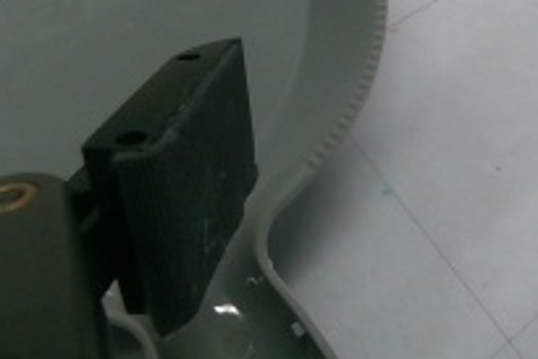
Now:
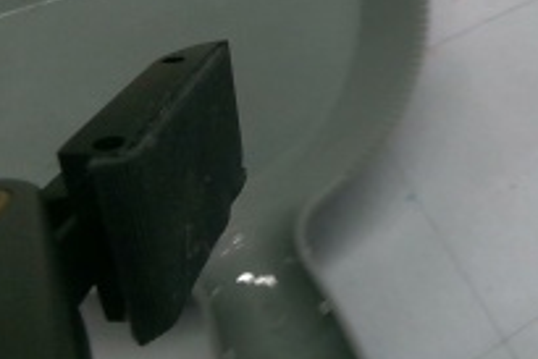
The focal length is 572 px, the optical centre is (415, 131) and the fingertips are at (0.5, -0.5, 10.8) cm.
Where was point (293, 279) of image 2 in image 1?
[260, 300]
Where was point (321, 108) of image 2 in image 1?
[274, 104]
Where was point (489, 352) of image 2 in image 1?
[494, 355]
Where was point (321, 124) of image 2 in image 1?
[276, 121]
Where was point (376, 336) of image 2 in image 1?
[362, 355]
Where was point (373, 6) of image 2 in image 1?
out of view
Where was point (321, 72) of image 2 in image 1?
[271, 64]
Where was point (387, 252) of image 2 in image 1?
[366, 256]
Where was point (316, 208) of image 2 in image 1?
[277, 215]
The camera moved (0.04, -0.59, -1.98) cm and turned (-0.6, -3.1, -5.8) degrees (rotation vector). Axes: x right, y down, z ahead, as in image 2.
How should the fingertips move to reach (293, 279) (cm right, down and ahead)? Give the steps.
In image 1: (260, 300)
Lens distortion: small
With the camera's turn undone = (260, 300) rotated by (0.6, 3.1, 5.8) degrees = (277, 277)
Shift in x = 277 - 293 = -16 px
Pixels from centre = 277 - 415 = -138 px
Depth = (focal length * move right - pixels from centre * move ahead) / shift = (572 * 0.04 - (-138) * (-1.98)) / (-16) = (22.88 - 273.24) / (-16) = -250.36 / (-16) = 15.6 cm
Right of the camera = (x - centre x) * depth / focal length = (293 - 415) * 15.6 / 572 = -3.3 cm
Down from the camera = (y - centre y) * depth / focal length = (279 - 131) * 15.6 / 572 = 4.0 cm
Offset = (right, down, depth) - fingertips = (-3.3, 4.0, 15.6) - (0.5, -0.5, 10.8) = (-3.8, 4.5, 4.8) cm
Would the fingertips close on that exact spot? no
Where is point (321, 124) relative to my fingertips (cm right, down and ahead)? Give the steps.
In image 1: (276, 121)
Lens distortion: small
With the camera's turn undone = (276, 121) rotated by (0.6, 3.1, 5.8) degrees = (310, 103)
Shift in y = 103 - 124 = -21 px
Pixels from centre = 103 - 131 = -28 px
Depth = (focal length * move down - pixels from centre * move ahead) / shift = (572 * (-0.59) - (-28) * (-1.98)) / (-21) = (-337.48 - 55.44) / (-21) = -392.92 / (-21) = 18.7 cm
Right of the camera = (x - centre x) * depth / focal length = (321 - 415) * 18.7 / 572 = -3.1 cm
Down from the camera = (y - centre y) * depth / focal length = (124 - 131) * 18.7 / 572 = -0.2 cm
Offset = (right, down, depth) - fingertips = (-3.1, -0.2, 18.7) - (0.5, -0.5, 10.8) = (-3.6, 0.3, 7.9) cm
Would the fingertips close on that exact spot? no
